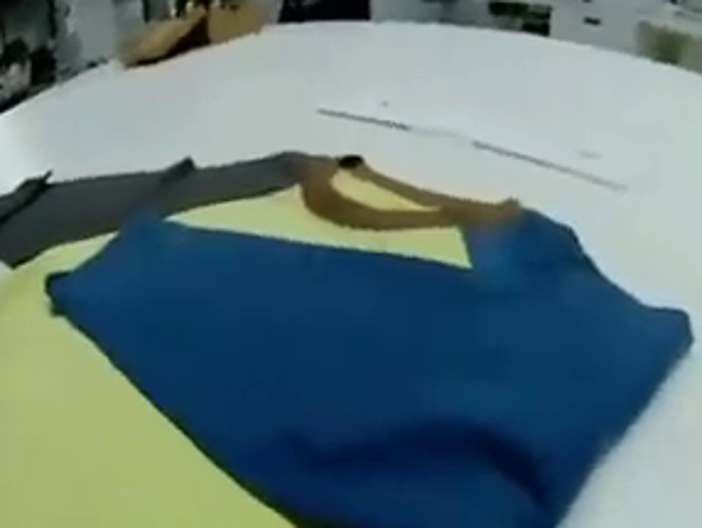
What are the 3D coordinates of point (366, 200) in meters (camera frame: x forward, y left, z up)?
(0.300, -0.008, 0.037)

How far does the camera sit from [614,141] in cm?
37.9

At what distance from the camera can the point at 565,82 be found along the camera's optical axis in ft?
1.79

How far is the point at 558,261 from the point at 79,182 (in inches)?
16.89

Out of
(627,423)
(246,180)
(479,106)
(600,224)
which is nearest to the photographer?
(627,423)

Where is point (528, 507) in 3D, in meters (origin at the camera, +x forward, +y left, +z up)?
(0.121, -0.046, -0.064)

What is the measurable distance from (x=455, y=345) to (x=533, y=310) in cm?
3.8

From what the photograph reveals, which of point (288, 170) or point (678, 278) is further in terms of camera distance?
point (288, 170)

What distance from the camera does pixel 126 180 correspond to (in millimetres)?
417

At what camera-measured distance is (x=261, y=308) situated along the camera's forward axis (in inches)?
8.59

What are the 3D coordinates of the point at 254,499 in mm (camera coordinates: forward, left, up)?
(148, 33, -70)

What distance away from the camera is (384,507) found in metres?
0.13

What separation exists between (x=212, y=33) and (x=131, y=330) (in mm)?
1164

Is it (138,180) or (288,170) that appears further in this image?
(138,180)

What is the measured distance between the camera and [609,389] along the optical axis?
152 mm

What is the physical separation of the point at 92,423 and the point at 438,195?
8.38 inches

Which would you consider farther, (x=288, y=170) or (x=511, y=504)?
(x=288, y=170)

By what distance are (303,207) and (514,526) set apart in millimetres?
224

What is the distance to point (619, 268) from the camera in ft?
0.75

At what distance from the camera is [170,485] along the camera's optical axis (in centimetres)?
15.7

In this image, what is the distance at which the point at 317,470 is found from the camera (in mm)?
149

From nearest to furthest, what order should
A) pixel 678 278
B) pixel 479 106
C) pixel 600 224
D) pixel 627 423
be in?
pixel 627 423, pixel 678 278, pixel 600 224, pixel 479 106

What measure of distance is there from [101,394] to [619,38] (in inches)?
90.93
